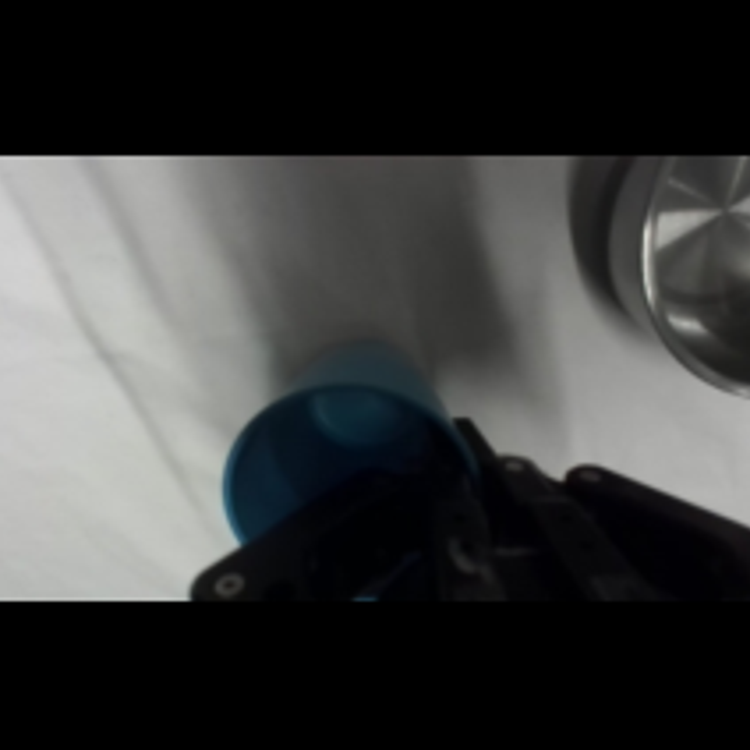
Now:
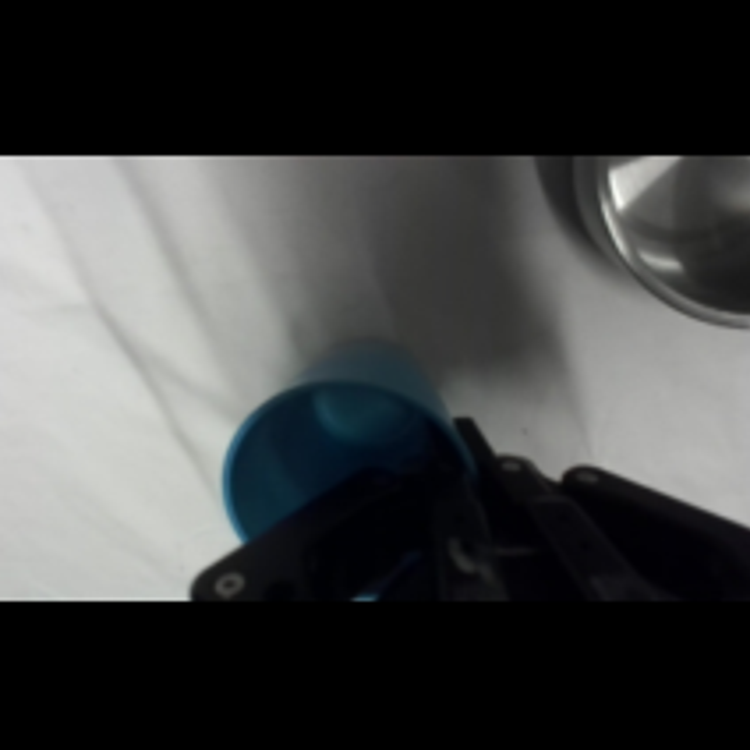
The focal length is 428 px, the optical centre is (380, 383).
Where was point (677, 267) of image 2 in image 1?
[694, 328]
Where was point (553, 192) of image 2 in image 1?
[585, 256]
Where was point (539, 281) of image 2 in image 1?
[567, 335]
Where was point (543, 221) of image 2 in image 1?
[574, 281]
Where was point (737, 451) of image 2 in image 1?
[735, 488]
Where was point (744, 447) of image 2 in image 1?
[741, 485]
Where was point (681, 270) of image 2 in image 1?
[698, 331]
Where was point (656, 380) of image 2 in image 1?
[667, 425]
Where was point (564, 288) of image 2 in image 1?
[590, 342]
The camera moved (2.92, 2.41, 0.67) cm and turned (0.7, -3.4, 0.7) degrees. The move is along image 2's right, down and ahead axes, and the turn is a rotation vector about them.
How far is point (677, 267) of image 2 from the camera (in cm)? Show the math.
Same point in image 1: (694, 328)
Lens distortion: small
Corrected for the turn = (694, 328) rotated by (-0.7, 3.4, -0.7) degrees = (734, 327)
Parallax in y = 327 − 267 = 60 px
Pixels from centre = 327 − 383 = -56 px
Depth = (focal length × move down − pixels from centre × move ahead) / parallax = (428 × 2.41 − (-56) × 0.67) / 60 = (1031.48 − (-37.52)) / 60 = 1069 / 60 = 17.8 cm
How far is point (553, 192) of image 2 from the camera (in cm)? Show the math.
Same point in image 1: (585, 256)
Lens distortion: small
Corrected for the turn = (585, 256) rotated by (-0.7, 3.4, -0.7) degrees = (615, 255)
Parallax in y = 255 − 192 = 63 px
Pixels from centre = 255 − 383 = -128 px
Depth = (focal length × move down − pixels from centre × move ahead) / parallax = (428 × 2.41 − (-128) × 0.67) / 63 = (1031.48 − (-85.76)) / 63 = 1117.24 / 63 = 17.7 cm
